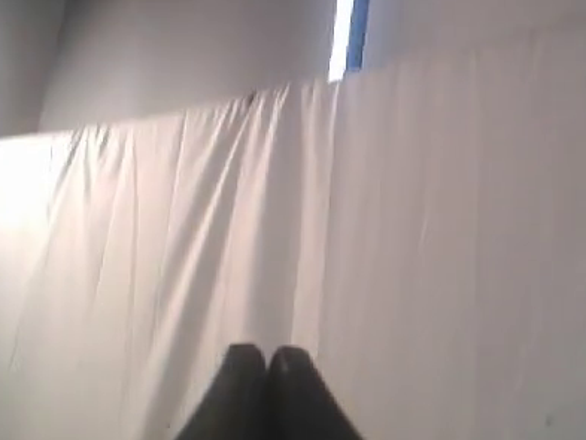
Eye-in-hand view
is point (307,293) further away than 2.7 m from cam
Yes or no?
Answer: No.
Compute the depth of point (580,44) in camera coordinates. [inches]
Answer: 33.6 in.
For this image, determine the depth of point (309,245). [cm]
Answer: 113.6 cm.
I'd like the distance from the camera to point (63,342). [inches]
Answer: 65.6 in.
